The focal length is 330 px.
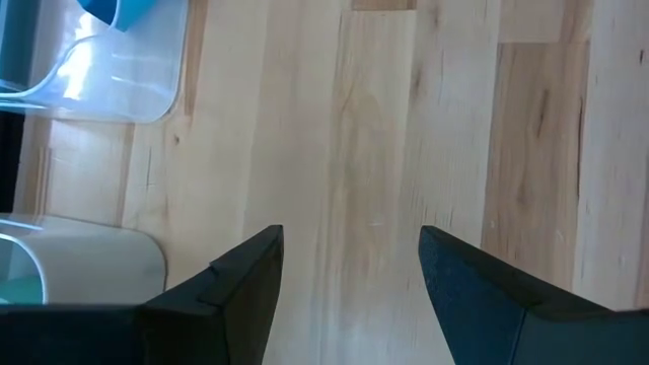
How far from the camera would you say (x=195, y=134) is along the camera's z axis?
0.658 ft

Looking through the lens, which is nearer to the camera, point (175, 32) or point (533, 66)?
point (533, 66)

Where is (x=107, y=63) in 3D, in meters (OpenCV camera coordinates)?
(-0.146, -0.082, 0.217)

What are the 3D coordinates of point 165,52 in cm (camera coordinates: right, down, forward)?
(-10.3, -8.5, 20.8)

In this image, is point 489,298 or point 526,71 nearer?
point 489,298

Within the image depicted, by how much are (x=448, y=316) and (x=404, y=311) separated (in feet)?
0.288

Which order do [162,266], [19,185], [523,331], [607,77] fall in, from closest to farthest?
[523,331], [607,77], [162,266], [19,185]

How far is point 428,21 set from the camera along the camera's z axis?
17.5cm

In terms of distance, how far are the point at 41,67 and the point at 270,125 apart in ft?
0.608

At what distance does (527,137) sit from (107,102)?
254 millimetres

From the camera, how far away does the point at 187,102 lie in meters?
0.205

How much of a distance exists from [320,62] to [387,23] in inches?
1.65

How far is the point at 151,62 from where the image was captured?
20.9 centimetres

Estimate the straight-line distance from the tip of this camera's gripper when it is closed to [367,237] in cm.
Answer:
6.8

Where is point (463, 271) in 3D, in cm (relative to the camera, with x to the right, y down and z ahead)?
(3.4, 2.1, 8.0)

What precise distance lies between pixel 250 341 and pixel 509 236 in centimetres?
14.0

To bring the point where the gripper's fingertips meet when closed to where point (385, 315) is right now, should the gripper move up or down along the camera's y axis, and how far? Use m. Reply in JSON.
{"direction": "down", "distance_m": 0.049}

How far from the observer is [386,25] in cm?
18.0

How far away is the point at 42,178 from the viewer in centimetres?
23.0

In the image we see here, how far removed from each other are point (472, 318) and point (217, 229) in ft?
0.504

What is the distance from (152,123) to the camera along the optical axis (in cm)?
21.1

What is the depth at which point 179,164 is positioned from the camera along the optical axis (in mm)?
202

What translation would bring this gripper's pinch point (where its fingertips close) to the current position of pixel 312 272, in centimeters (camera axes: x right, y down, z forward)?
(-1.8, 2.9, 7.2)

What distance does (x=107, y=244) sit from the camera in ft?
0.565

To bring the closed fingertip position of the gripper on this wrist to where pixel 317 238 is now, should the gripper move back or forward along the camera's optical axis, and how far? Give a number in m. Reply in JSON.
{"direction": "forward", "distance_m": 0.072}

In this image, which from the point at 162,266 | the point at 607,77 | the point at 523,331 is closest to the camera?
the point at 523,331

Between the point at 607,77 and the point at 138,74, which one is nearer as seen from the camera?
the point at 607,77
